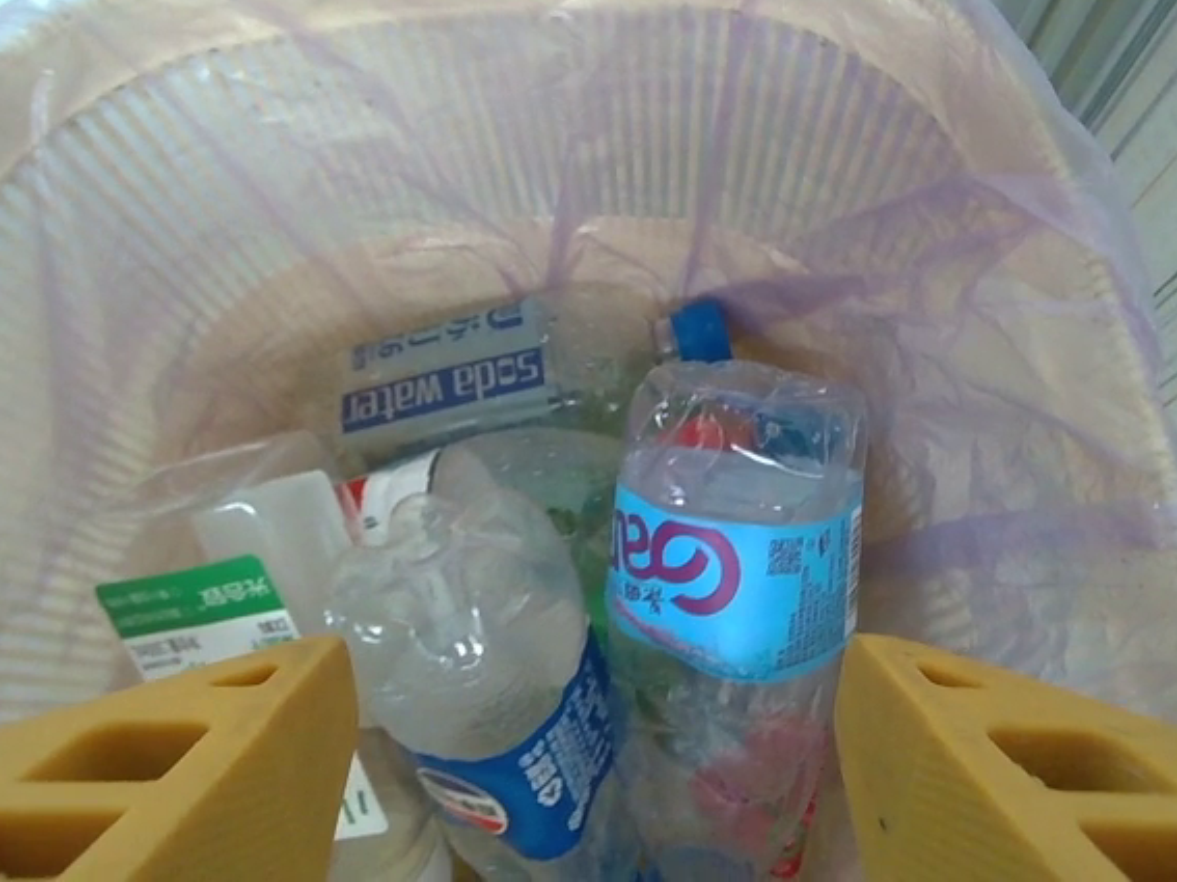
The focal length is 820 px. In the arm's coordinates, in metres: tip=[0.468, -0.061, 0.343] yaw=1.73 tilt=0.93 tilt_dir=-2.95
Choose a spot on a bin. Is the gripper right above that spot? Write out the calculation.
Bin: pixel (241, 156)
Spot straight below the gripper: (623, 739)
Error right in the picture: about -0.104 m
Error up in the picture: about 0.146 m
Picture right, in the arm's axes = (cos(yaw), sin(yaw)) = (cos(1.73), sin(1.73)) = (-0.159, 0.987)
Picture up, in the arm's axes = (-sin(yaw), cos(yaw)) = (-0.987, -0.159)
Move = error right * picture right + error up * picture up = -0.104 * (-0.159, 0.987) + 0.146 * (-0.987, -0.159) = (-0.128, -0.126) m
New position = tip + move = (0.468, -0.061) + (-0.128, -0.126) = (0.340, -0.187) m
Distance to move = sqrt((-0.128)^2 + (-0.126)^2) = 0.180 m
Lined up (within 0.02 m)? 0.180 >= 0.02, so no
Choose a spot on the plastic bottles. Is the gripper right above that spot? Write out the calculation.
Plastic bottles: pixel (742, 530)
Spot straight below the gripper: (623, 739)
Error right in the picture: about 0.029 m
Error up in the picture: about 0.039 m
Picture right, in the arm's axes = (cos(yaw), sin(yaw)) = (cos(1.73), sin(1.73)) = (-0.159, 0.987)
Picture up, in the arm's axes = (-sin(yaw), cos(yaw)) = (-0.987, -0.159)
Move = error right * picture right + error up * picture up = 0.029 * (-0.159, 0.987) + 0.039 * (-0.987, -0.159) = (-0.043, 0.022) m
New position = tip + move = (0.468, -0.061) + (-0.043, 0.022) = (0.425, -0.039) m
Distance to move = sqrt((-0.043)^2 + 0.022^2) = 0.048 m
Lined up (within 0.02 m)? 0.048 >= 0.02, so no
